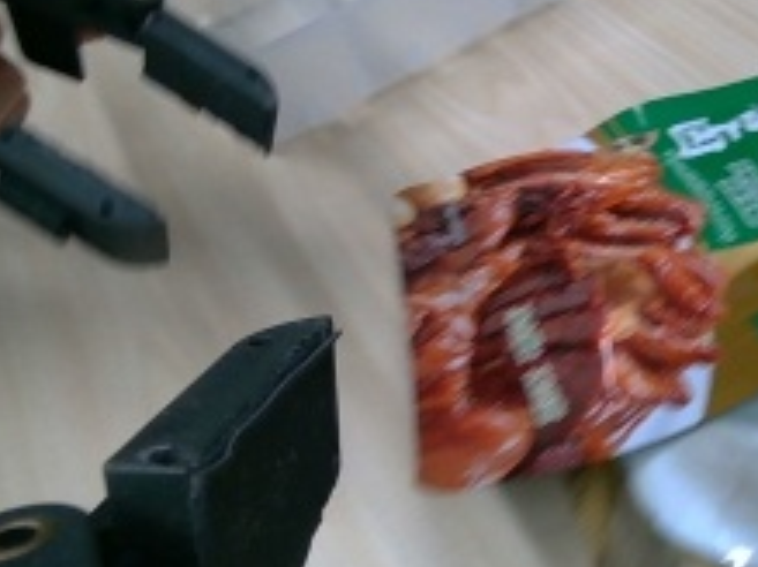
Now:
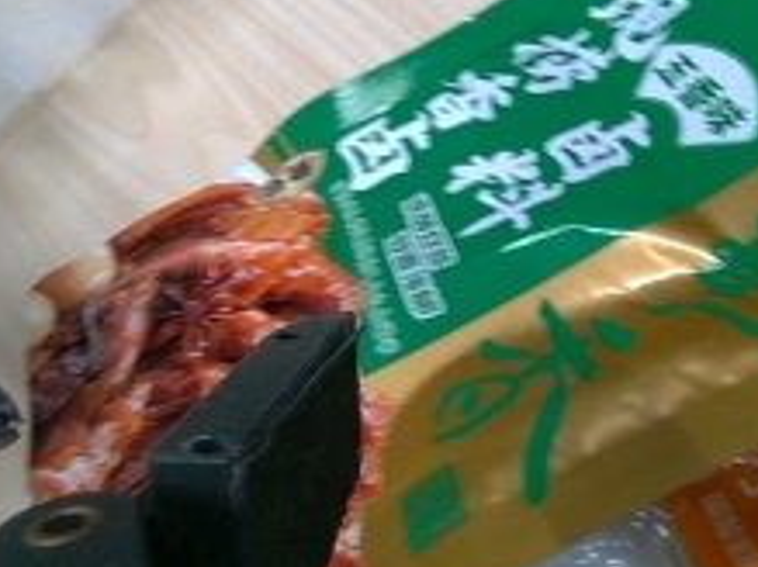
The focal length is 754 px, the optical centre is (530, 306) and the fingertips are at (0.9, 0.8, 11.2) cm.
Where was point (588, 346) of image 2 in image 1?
out of view
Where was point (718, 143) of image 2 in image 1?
out of view
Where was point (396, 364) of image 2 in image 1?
[732, 249]
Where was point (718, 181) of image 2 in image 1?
out of view
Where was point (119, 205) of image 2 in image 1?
[471, 152]
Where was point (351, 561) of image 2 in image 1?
[707, 352]
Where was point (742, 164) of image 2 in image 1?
out of view
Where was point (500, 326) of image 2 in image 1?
out of view
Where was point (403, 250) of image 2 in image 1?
[735, 187]
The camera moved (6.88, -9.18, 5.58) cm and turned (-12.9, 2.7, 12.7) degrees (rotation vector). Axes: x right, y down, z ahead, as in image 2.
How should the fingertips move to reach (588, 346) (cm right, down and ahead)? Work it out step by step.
In image 1: out of view, so can't triangulate
Depth by eye ≈ 14.9 cm
Right of the camera = (x − centre x) × depth / focal length = (588 − 530) × 14.9 / 754 = 1.1 cm
Down from the camera = (y − centre y) × depth / focal length = (346 − 306) × 14.9 / 754 = 0.8 cm
From the fingertips = (right, down, depth) − fingertips = (1.1, 0.8, 14.9) − (0.9, 0.8, 11.2) = (0.2, 0.0, 3.7) cm
Is that point where the fingertips would close? no
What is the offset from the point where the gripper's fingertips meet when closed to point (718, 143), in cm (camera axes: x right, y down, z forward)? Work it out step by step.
In image 1: out of view, so can't triangulate
Depth by eye ≈ 16.8 cm
Right of the camera = (x − centre x) × depth / focal length = (718 − 530) × 16.8 / 754 = 4.2 cm
Down from the camera = (y − centre y) × depth / focal length = (143 − 306) × 16.8 / 754 = -3.6 cm
From the fingertips = (right, down, depth) − fingertips = (4.2, -3.6, 16.8) − (0.9, 0.8, 11.2) = (3.3, -4.4, 5.6) cm
Is that point where the fingertips would close? no
